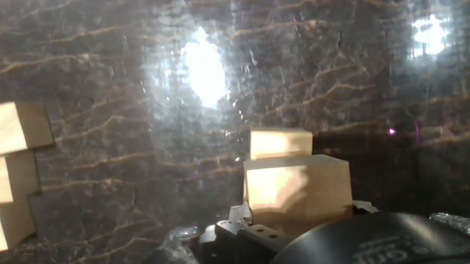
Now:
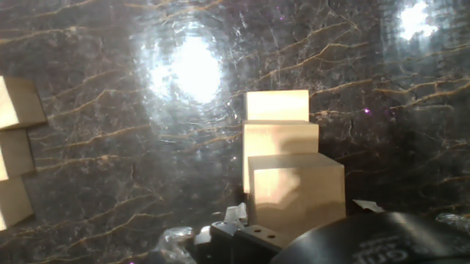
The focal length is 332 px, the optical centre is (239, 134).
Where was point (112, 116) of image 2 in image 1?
[118, 143]
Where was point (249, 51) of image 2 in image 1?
[256, 87]
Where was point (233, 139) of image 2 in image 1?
[235, 171]
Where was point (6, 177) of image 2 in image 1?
[11, 199]
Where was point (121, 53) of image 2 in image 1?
[131, 82]
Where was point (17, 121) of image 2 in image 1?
[25, 146]
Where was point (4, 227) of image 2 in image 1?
[6, 248]
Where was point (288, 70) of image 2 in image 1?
[294, 108]
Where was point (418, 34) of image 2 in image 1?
[427, 80]
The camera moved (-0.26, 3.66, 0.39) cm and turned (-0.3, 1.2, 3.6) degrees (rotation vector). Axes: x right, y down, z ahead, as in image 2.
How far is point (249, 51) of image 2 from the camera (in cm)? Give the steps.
Match in image 1: (256, 87)
Lens distortion: small
Without the rotation = (256, 87) rotated by (0.3, -1.2, -3.6) degrees = (246, 85)
Shift in y = 85 - 51 = 34 px
Pixels from centre = 85 - 134 = -49 px
Depth = (focal length * move down - pixels from centre * move ahead) / shift = (332 * 3.66 - (-49) * 0.39) / 34 = (1215.12 - (-19.11)) / 34 = 1234.23 / 34 = 36.3 cm
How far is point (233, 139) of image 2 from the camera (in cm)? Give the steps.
Match in image 1: (235, 171)
Lens distortion: small
Without the rotation = (235, 171) rotated by (0.3, -1.2, -3.6) degrees = (230, 170)
Shift in y = 170 - 139 = 31 px
Pixels from centre = 170 - 134 = 36 px
Depth = (focal length * move down - pixels from centre * move ahead) / shift = (332 * 3.66 - 36 * 0.39) / 31 = (1215.12 - 14.04) / 31 = 1201.08 / 31 = 38.7 cm
